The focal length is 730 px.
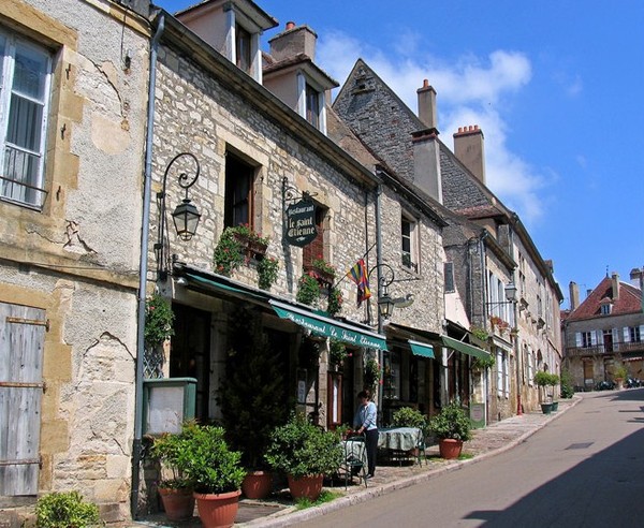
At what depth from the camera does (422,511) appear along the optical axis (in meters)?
8.18

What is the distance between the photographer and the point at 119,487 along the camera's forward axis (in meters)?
7.69

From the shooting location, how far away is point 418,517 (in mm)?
7781

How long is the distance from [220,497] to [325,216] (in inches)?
274

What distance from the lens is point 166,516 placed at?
7816 mm

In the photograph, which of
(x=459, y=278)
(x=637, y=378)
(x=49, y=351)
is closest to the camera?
(x=49, y=351)

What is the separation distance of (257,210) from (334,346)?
3.03 meters

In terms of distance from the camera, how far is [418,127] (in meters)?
22.1

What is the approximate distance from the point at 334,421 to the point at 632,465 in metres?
4.93

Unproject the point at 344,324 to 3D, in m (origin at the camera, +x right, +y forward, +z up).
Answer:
(0.31, 10.34, -0.86)

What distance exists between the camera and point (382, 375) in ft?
47.3

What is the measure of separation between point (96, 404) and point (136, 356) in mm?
720

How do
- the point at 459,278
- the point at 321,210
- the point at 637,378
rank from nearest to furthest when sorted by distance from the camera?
the point at 321,210
the point at 459,278
the point at 637,378

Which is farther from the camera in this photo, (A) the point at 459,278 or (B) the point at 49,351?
(A) the point at 459,278

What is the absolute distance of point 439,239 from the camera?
18.4 m

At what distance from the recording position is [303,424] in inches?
364

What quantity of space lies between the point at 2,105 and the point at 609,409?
24.5 meters

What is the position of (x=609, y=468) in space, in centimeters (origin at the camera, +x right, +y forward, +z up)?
(447, 1130, -318)

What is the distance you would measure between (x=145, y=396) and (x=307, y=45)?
824 centimetres

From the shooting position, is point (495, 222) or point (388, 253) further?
point (495, 222)

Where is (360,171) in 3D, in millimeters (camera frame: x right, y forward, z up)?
(748, 14242, 1823)

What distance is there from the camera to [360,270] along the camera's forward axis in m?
13.4
